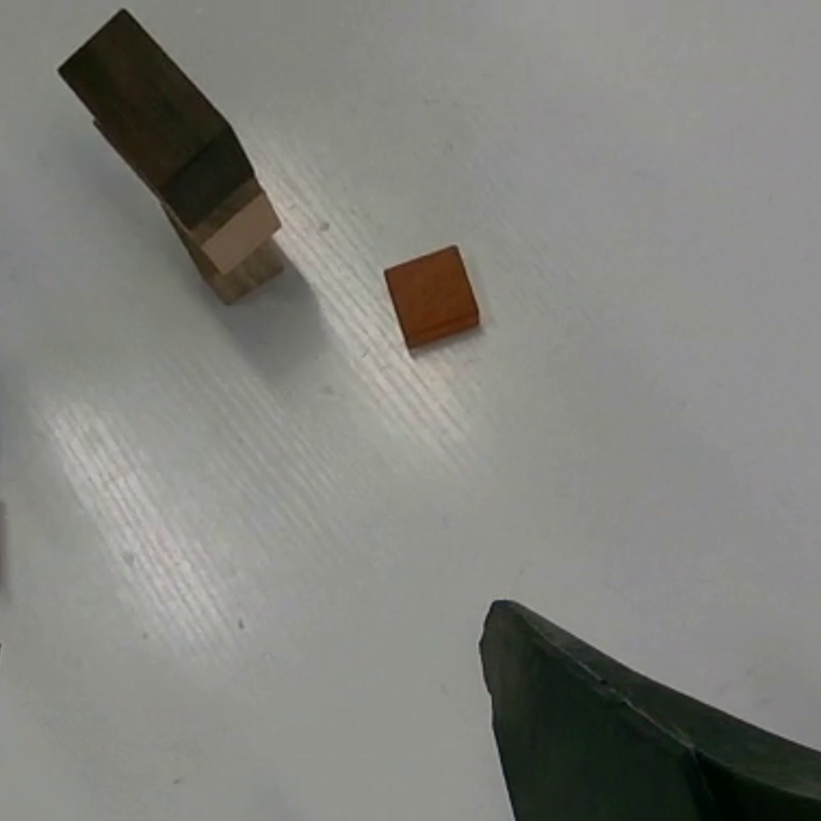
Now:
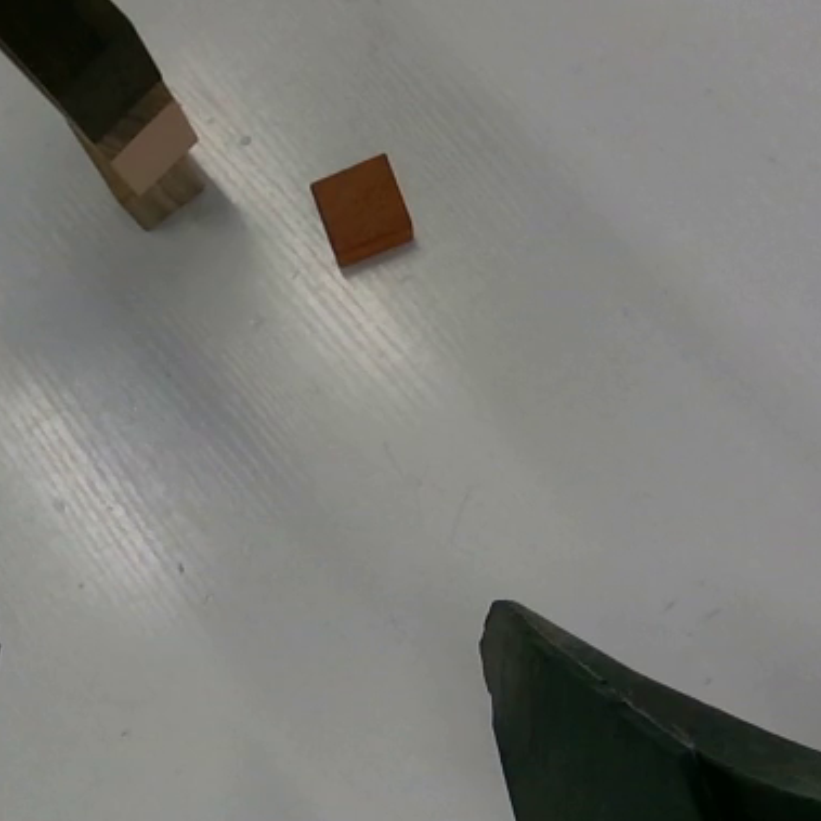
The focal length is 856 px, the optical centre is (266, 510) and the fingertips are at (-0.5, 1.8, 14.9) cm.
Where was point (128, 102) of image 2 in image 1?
[222, 195]
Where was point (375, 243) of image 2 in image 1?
[443, 327]
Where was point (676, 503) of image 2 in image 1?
[730, 586]
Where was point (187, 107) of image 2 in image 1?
[272, 194]
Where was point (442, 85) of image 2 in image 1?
[513, 183]
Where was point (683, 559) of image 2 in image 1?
[735, 641]
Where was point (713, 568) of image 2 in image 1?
[766, 651]
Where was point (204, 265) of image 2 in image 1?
[279, 339]
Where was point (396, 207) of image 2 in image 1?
[464, 295]
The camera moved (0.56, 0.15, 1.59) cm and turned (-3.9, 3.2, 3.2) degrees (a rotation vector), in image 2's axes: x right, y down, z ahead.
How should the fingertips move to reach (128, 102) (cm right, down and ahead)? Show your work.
Match in image 1: (222, 195)
Lens distortion: small
Without the rotation = (222, 195) rotated by (3.9, -3.2, -3.2) degrees = (152, 130)
Parallax in y = 130 - 102 = 28 px
Pixels from centre = 130 - 510 = -380 px
Depth = (focal length × move down - pixels from centre × move ahead) / parallax = (856 × 0.15 - (-380) × 1.59) / 28 = (128.4 - (-604.2)) / 28 = 732.6 / 28 = 26.2 cm
Right of the camera ≈ -4.2 cm
Down from the camera ≈ -12.6 cm
From the fingertips = (right, down, depth) - fingertips = (-4.2, -12.6, 26.2) - (-0.5, 1.8, 14.9) = (-3.7, -14.4, 11.3) cm
Between the fingers? no
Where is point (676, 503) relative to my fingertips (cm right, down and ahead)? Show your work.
Match in image 1: (730, 586)
Lens distortion: small
Without the rotation = (730, 586) rotated by (3.9, -3.2, -3.2) degrees = (671, 502)
Parallax in x = 671 - 676 = -5 px, too small to triangulate
Depth by eye ≈ 29.6 cm
Right of the camera = (x - centre x) × depth / focal length = (676 - 266) × 29.6 / 856 = 14.2 cm
Down from the camera = (y - centre y) × depth / focal length = (503 - 510) × 29.6 / 856 = -0.2 cm
From the fingertips = (right, down, depth) - fingertips = (14.2, -0.2, 29.6) - (-0.5, 1.8, 14.9) = (14.7, -2.0, 14.7) cm
Between the fingers? no
